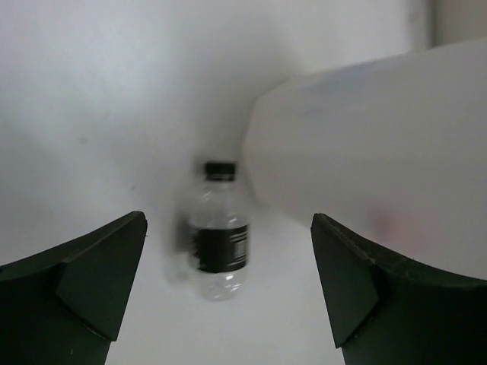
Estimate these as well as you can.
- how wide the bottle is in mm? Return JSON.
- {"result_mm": 54}
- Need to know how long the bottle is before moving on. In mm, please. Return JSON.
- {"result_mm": 134}
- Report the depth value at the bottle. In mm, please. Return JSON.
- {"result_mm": 278}
